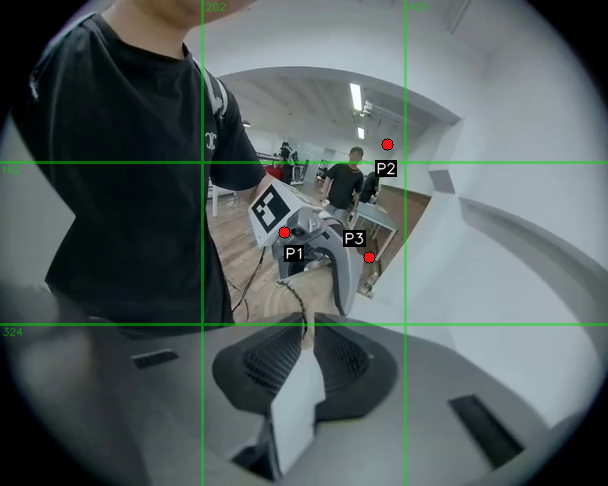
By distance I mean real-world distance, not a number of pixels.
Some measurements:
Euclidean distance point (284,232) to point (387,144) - 6.78 m
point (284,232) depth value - 0.20 m
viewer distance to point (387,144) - 4.64 m
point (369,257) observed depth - 2.83 m
